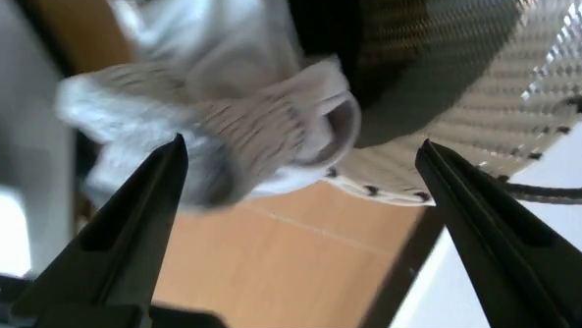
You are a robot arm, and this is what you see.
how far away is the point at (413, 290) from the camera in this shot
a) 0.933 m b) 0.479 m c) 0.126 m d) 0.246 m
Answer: a
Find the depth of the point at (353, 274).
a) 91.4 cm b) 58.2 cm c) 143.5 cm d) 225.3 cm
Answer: a
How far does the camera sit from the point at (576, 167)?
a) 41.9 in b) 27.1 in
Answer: b
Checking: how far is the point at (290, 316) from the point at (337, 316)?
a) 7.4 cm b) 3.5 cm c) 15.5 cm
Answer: c
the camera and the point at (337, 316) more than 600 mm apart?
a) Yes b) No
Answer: a
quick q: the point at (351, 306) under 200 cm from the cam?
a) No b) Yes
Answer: b
